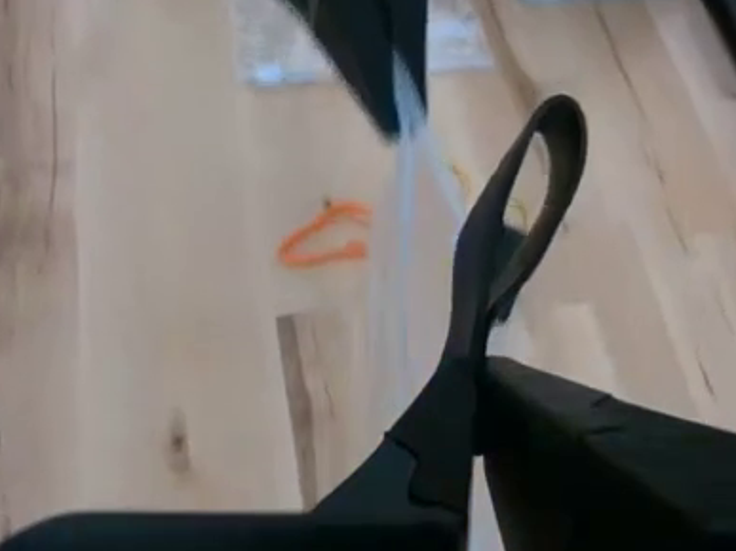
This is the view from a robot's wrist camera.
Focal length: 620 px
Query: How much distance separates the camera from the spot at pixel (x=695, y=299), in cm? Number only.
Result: 35.6
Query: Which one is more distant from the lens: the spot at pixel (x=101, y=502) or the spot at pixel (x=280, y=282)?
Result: spot at pixel (x=280, y=282)
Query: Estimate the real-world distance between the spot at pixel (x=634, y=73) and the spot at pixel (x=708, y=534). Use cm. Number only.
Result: 45.0
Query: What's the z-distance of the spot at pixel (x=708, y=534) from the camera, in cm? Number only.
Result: 3.7
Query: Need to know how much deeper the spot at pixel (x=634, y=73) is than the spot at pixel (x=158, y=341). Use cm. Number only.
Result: 12.1
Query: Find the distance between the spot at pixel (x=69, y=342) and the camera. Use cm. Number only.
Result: 29.5
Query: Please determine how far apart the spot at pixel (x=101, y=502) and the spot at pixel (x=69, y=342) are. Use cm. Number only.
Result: 7.5
